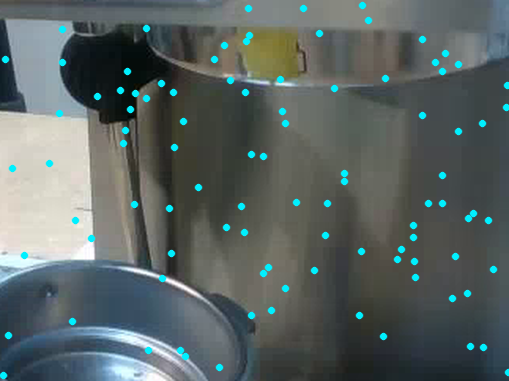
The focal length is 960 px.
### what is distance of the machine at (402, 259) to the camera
30.3 centimeters

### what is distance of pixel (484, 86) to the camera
27.5 centimeters

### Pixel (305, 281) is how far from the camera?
31.6 centimeters

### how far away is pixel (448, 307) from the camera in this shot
30.4 centimeters

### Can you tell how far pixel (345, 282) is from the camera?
31.2 centimeters

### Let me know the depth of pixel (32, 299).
22.2 centimeters

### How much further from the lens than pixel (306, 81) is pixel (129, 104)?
11.1 centimeters

